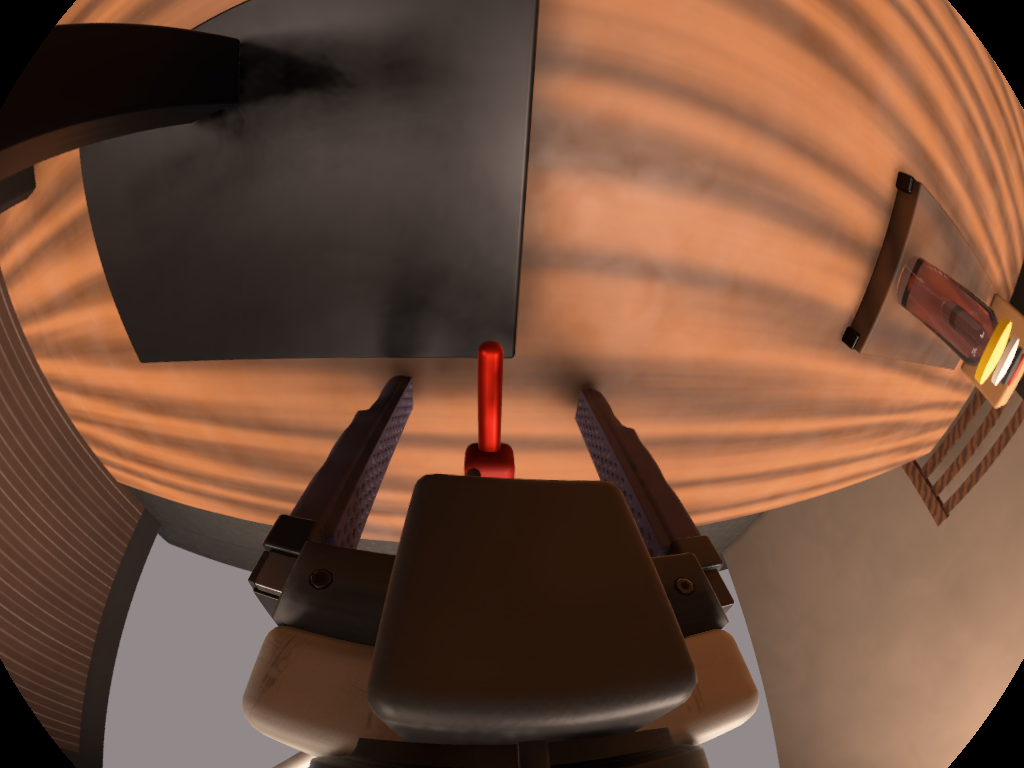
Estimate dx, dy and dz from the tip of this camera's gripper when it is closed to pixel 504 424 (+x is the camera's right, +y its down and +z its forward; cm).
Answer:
(0.4, 1.5, 1.7)

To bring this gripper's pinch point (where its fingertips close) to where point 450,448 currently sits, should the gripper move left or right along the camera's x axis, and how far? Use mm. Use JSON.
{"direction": "left", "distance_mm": 27}

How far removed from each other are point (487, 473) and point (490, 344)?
4.4cm

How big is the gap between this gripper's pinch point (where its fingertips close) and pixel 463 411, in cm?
2.1

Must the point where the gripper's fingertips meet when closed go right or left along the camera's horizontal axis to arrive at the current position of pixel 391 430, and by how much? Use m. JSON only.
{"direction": "left", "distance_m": 0.037}

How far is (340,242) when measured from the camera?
102mm

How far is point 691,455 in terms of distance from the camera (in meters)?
0.215

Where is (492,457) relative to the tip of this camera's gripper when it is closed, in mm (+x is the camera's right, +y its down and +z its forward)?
(1, 19, -49)

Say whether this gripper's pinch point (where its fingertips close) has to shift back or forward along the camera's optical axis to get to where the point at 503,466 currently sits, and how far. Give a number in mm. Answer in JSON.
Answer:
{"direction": "back", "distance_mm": 51}

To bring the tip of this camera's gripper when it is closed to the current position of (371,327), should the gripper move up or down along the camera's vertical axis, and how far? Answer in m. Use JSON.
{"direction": "up", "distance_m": 0.028}

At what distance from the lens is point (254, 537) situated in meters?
1.862

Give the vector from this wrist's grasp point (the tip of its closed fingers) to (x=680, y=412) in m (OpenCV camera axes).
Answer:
(0.106, 0.010, 0.019)

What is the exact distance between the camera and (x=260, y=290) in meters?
0.109

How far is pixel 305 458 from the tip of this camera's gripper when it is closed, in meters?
0.138

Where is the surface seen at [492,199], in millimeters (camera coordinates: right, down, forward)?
(-6, -57, 98)

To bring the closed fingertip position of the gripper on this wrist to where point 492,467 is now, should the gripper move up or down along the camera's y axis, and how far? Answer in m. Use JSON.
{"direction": "down", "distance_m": 0.022}

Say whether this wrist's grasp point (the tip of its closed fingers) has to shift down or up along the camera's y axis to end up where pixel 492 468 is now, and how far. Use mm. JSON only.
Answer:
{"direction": "down", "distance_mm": 22}

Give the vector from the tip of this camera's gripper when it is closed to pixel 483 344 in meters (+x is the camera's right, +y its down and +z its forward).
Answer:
(-0.001, -0.019, -0.062)
